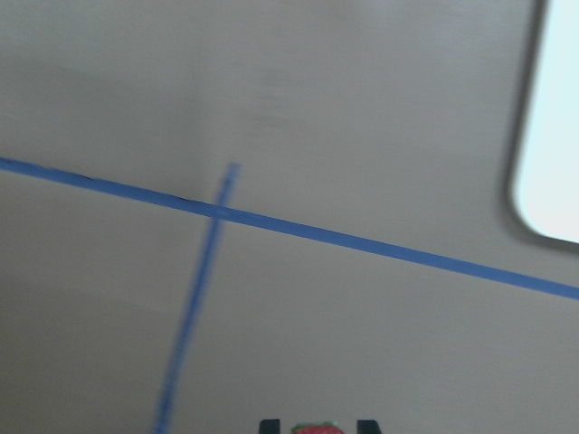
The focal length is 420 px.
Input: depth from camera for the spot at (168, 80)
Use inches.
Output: about 12.8 inches
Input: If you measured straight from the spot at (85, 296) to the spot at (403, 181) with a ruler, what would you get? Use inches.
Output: about 10.3 inches
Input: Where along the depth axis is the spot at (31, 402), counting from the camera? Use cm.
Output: about 30.8 centimeters
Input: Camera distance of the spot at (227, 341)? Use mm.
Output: about 323 millimeters
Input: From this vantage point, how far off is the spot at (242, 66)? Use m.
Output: about 0.331 meters
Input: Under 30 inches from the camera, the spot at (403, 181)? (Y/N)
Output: Y
